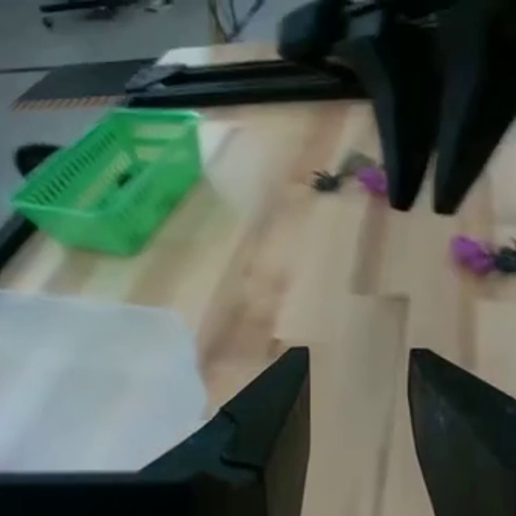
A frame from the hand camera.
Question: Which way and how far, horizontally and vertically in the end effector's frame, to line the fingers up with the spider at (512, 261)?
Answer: The sideways and vertical offset from the gripper's axis to the spider at (512, 261) is 4.9 in to the right and 1.9 in down.

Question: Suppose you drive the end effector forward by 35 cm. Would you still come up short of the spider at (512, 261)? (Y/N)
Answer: N

